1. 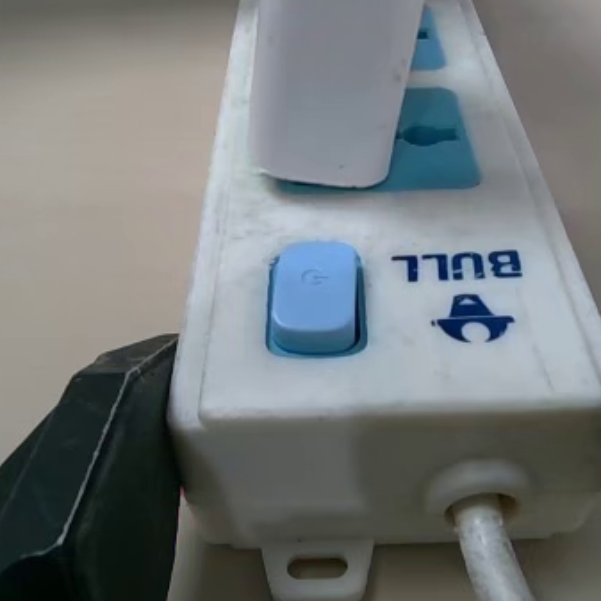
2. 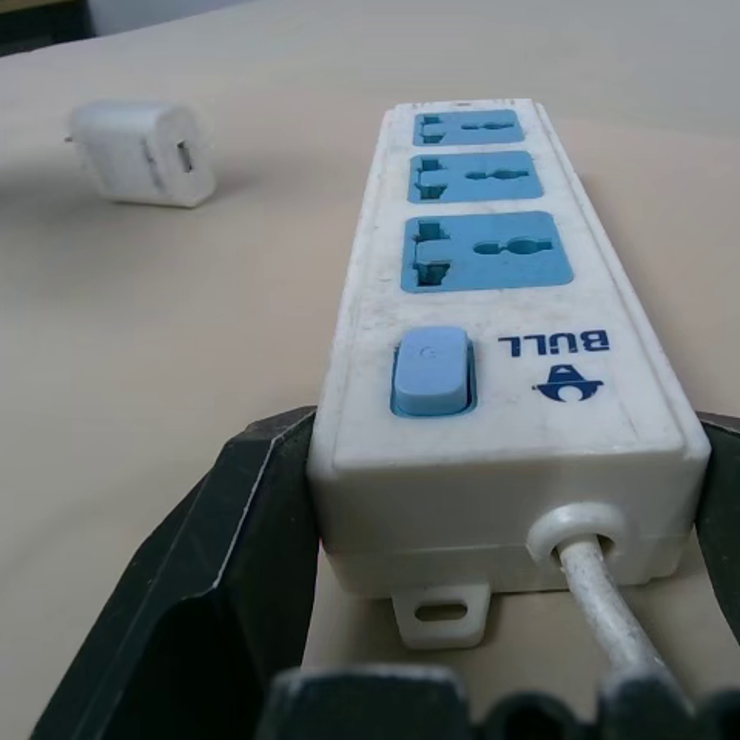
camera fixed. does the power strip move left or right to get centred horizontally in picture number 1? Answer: left
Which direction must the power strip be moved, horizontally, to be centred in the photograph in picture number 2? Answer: left
